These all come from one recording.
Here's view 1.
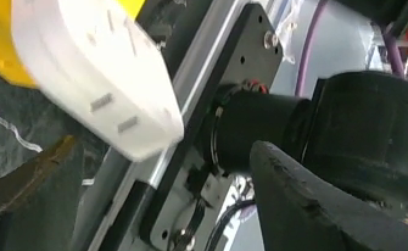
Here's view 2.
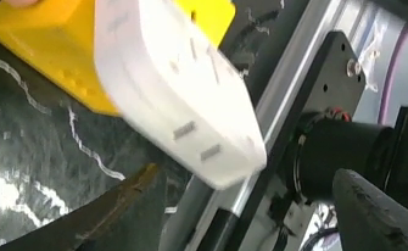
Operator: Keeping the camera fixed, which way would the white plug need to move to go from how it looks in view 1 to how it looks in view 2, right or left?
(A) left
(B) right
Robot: B
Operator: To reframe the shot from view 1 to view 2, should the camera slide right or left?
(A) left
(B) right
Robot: A
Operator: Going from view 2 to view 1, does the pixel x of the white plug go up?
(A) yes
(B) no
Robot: B
